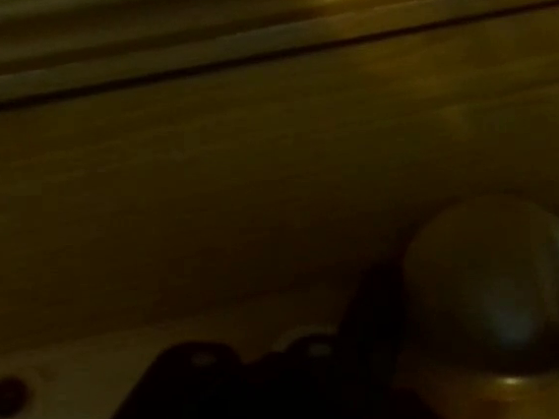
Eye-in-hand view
Operator: I want to know how far point (70,221) is from the camera. (Unit: millimetres)
Robot: 184
Operator: Point (366,121) — depth, in millimetres?
Robot: 188
Operator: Estimate the true distance between point (274,131) and point (366,46). (Unit: millimetres)
Robot: 34
Operator: Report the depth value at point (540,49). (Unit: millimetres)
Robot: 191
Operator: How far does the camera sit from point (366,46), in millimetres?
Robot: 191
Operator: Point (65,36) — depth, in millimetres?
Robot: 186
